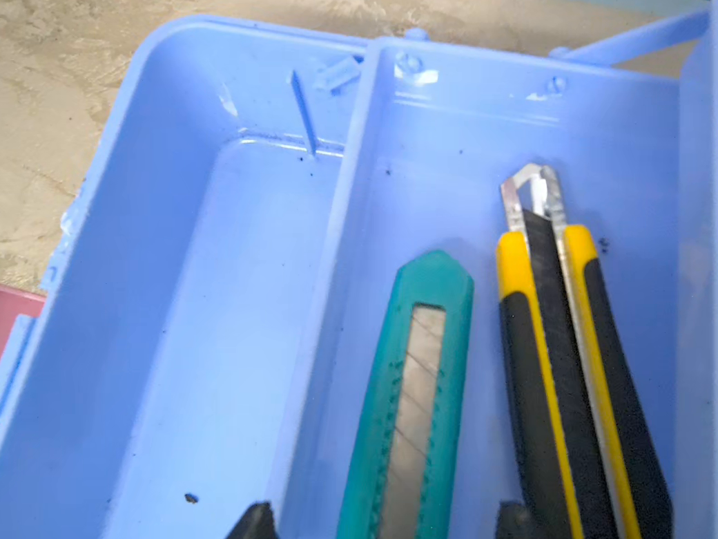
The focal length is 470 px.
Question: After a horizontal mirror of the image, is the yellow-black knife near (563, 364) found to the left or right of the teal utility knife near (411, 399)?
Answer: Left

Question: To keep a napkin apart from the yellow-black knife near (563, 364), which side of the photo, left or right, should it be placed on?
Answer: Left

